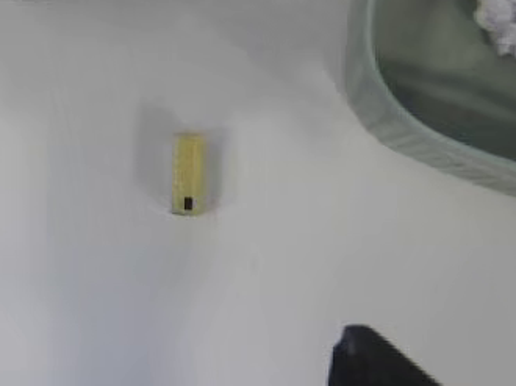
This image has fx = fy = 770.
To reach the pale yellow eraser near 189,172, which way would the sage-green basket near 491,111 need to slide across the image, right or left?
=> left
Judging by the image, which way, down or up, should the pale yellow eraser near 189,172 go to reach the sage-green basket near 491,111?
=> up
If we drive the gripper forward 83 millimeters, do the fingertips go past the point where they'd be even with the sage-green basket near 491,111? True or false?
=> false
